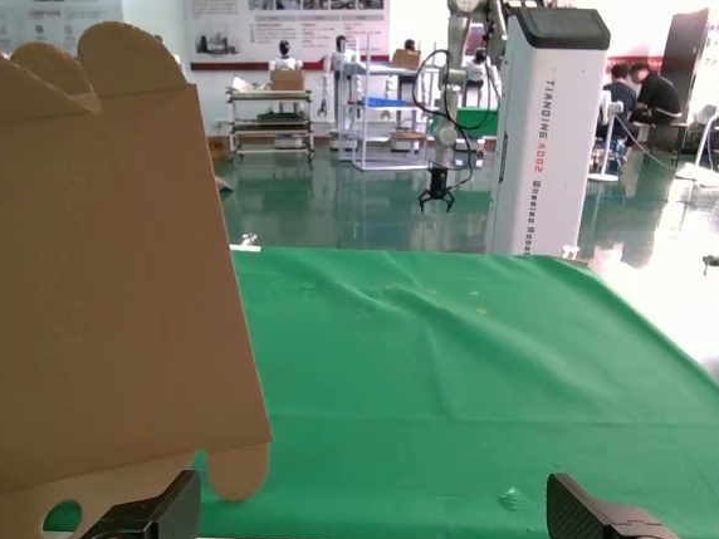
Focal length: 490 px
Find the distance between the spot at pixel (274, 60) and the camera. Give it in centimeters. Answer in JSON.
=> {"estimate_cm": 558.2}
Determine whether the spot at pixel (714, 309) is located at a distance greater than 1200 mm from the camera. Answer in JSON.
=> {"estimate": true}
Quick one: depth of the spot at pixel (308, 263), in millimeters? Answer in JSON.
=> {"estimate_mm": 782}
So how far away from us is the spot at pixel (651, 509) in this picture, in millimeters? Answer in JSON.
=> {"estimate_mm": 336}
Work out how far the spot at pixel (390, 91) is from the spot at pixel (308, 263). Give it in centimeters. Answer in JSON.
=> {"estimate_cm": 490.5}
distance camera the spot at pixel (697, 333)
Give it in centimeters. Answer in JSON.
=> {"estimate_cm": 218.6}
